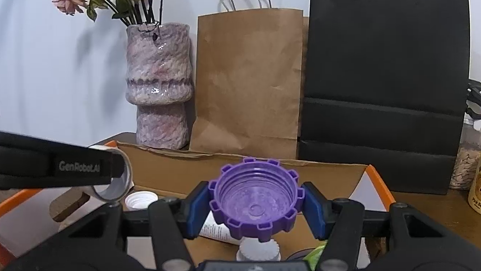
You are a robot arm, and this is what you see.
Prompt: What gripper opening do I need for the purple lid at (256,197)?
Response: around 4.7 centimetres

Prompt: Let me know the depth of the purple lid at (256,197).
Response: around 14.4 centimetres

